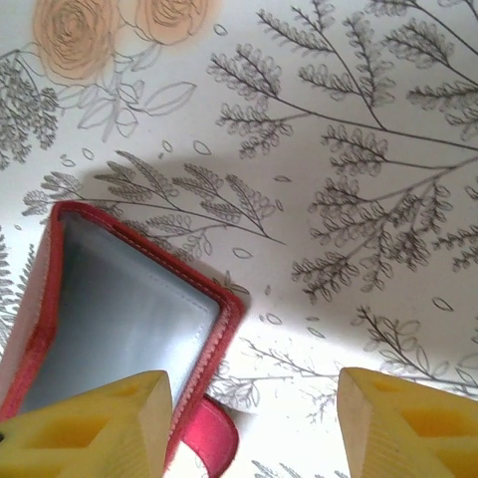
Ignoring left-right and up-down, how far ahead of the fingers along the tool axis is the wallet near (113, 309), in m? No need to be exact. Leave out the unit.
0.05

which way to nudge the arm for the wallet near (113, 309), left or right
left

